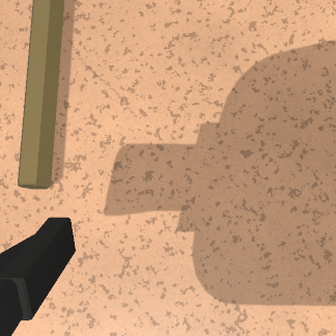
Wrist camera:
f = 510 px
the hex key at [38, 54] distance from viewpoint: 154 millimetres
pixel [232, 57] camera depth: 153 millimetres
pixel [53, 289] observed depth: 147 millimetres
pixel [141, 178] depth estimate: 150 millimetres
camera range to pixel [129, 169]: 151 millimetres
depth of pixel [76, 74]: 160 millimetres
